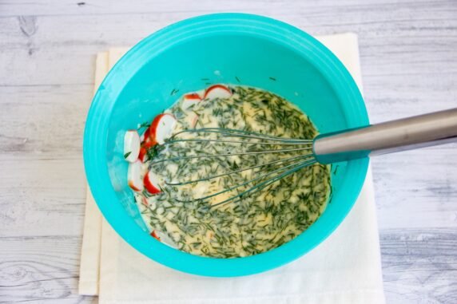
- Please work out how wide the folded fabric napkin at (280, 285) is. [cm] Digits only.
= 24.3
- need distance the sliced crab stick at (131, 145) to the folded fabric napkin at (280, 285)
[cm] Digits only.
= 17.1
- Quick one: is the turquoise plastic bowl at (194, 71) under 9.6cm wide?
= No.
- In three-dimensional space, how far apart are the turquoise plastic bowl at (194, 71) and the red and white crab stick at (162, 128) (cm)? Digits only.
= 5.6
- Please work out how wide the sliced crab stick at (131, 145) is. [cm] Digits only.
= 1.3
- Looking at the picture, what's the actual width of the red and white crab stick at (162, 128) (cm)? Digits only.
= 1.9
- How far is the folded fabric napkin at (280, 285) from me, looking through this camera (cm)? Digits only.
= 58.3
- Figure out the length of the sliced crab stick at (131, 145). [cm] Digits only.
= 2.7
